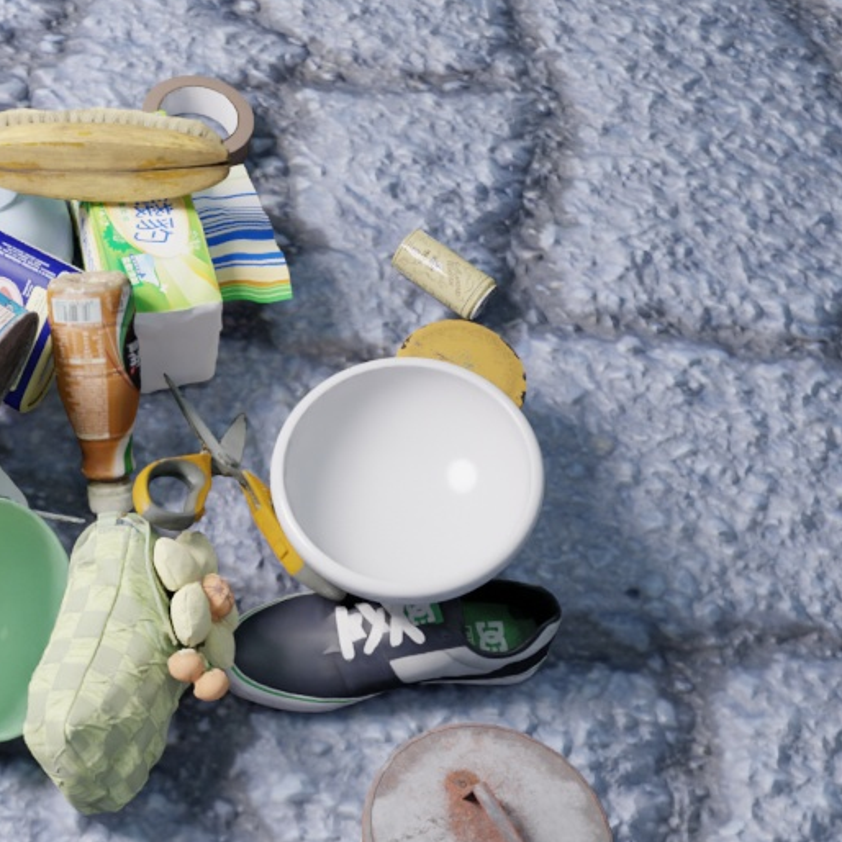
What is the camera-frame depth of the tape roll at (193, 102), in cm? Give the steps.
Edges: (150, 88), (250, 149)
Physical size across the view ≈ 9.7 cm
Size in the image = √((250 - 150)² + (149 - 88)²) = 117 px
Focal length ≈ 1500 px
Depth = focal length · physical size / size in the image = 1500 · 9.7 / 117 = 124.4 cm
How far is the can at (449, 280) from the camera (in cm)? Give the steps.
Edges: (399, 244), (484, 304)
Physical size across the view ≈ 8.3 cm
Size in the image = √((484 - 399)² + (304 - 244)²) = 104 px
Depth = focal length · physical size / size in the image = 1500 · 8.3 / 104 = 119.7 cm
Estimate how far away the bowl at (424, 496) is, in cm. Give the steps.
Edges: (269, 480), (545, 480)
Physical size across the view ≈ 18.3 cm
Size in the image = 545 - 269 = 276 px
Depth = focal length · physical size / size in the image = 1500 · 18.3 / 276 = 99.5 cm
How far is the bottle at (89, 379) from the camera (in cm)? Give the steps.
Edges: (88, 271), (110, 514)
Physical size across the view ≈ 16.7 cm
Size in the image = √((110 - 88)² + (514 - 271)²) = 244 px
Depth = focal length · physical size / size in the image = 1500 · 16.7 / 244 = 102.7 cm
